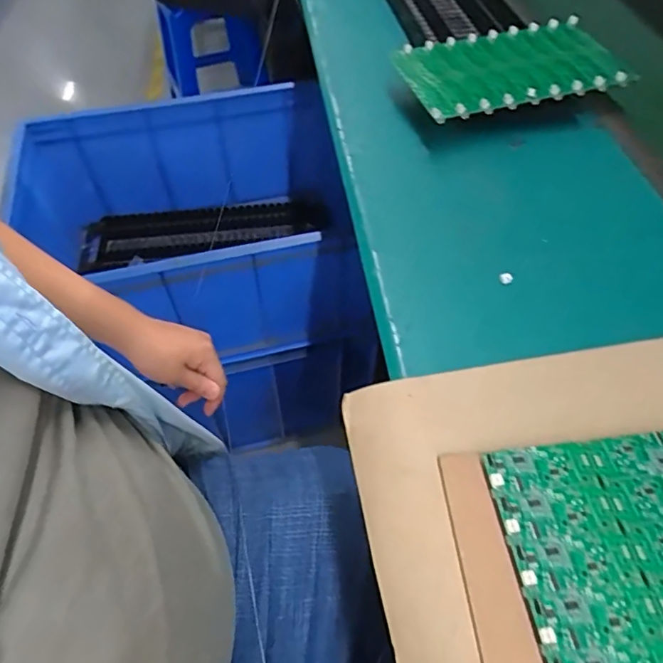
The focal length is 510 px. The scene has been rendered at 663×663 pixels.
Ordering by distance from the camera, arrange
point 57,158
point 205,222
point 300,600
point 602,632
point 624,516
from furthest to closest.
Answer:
point 205,222 > point 57,158 > point 300,600 > point 624,516 > point 602,632

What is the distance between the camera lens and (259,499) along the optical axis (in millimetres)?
465

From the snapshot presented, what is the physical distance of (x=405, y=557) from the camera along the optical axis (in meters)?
0.31

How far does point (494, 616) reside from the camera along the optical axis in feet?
0.93

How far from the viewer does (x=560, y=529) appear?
0.978 feet

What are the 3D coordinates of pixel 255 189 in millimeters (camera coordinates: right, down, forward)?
(-156, -289, 1034)

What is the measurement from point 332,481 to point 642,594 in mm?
268

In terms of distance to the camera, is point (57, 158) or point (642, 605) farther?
point (57, 158)

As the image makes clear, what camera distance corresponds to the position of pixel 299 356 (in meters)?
0.89

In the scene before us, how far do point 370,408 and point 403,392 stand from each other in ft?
0.09

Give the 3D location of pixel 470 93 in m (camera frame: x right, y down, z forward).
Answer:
(0.149, -0.254, 0.542)

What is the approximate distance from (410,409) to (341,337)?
497mm

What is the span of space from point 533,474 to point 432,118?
15.20 inches

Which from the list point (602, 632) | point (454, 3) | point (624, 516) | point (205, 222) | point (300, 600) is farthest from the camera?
point (205, 222)

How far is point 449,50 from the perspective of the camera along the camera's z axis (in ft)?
2.00

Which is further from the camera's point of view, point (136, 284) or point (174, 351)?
point (136, 284)

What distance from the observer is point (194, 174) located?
1.02 metres

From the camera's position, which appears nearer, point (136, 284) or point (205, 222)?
point (136, 284)

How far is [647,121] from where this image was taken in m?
0.64

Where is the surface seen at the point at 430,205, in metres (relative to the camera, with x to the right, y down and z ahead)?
(0.106, -0.135, 0.544)

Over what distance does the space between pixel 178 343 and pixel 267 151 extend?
554mm

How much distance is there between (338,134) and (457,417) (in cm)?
37.9

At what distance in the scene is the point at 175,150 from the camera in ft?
3.24
